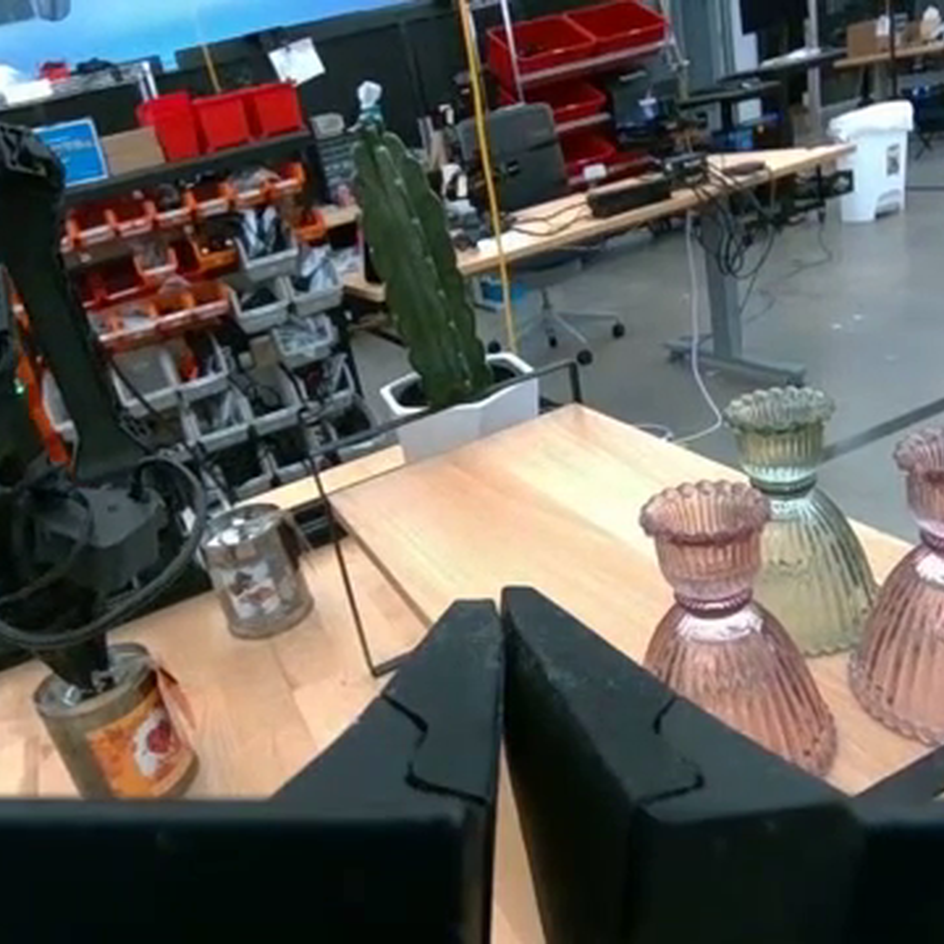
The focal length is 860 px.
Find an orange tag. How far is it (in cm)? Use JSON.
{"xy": [140, 746], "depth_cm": 52.9}
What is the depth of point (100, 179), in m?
2.145
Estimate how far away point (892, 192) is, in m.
4.213
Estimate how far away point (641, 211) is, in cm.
246.1
